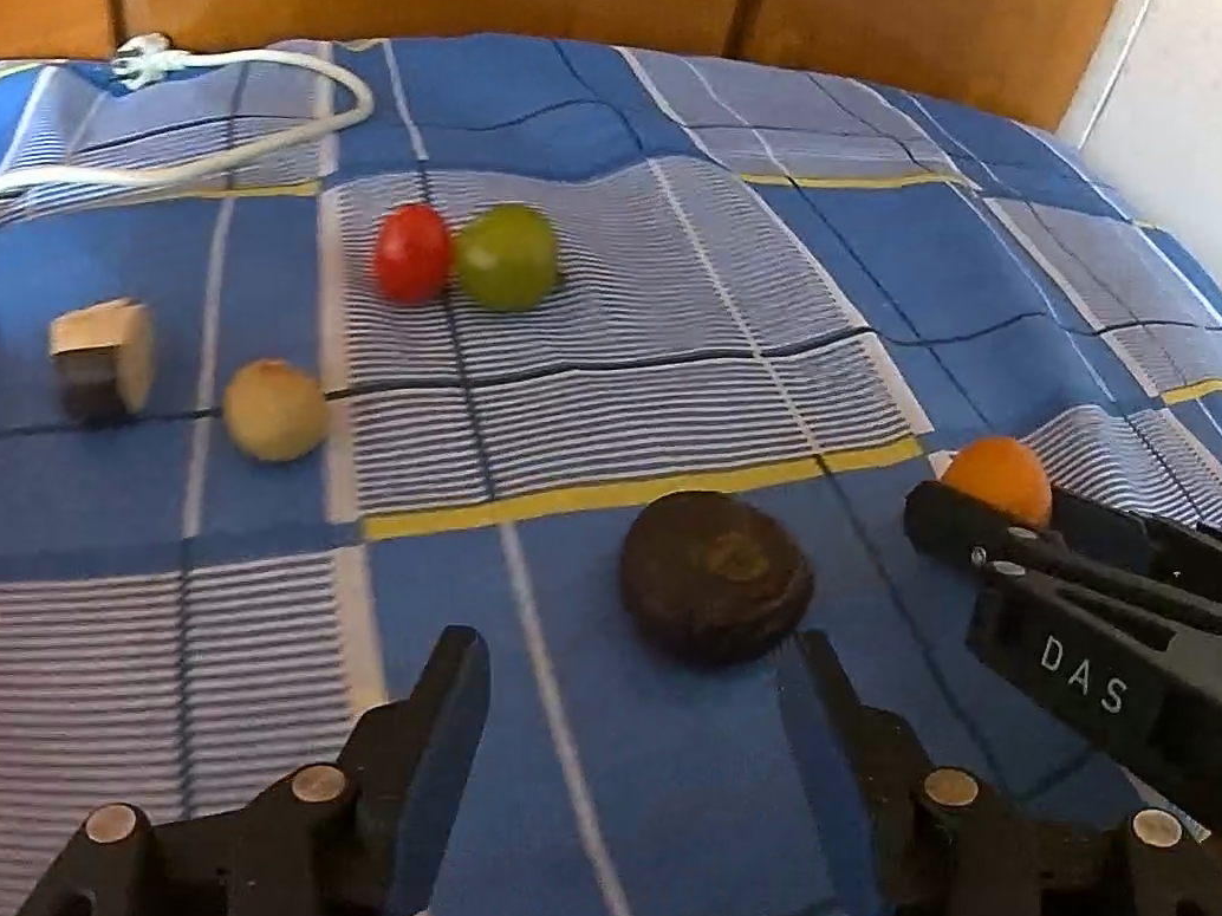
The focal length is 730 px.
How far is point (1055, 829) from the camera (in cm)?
6.7
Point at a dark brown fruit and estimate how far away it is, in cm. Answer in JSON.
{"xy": [715, 576], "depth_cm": 14.2}
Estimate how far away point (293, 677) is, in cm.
13.8
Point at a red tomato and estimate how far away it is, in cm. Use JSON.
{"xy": [410, 253], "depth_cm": 20.6}
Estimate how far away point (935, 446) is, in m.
0.22
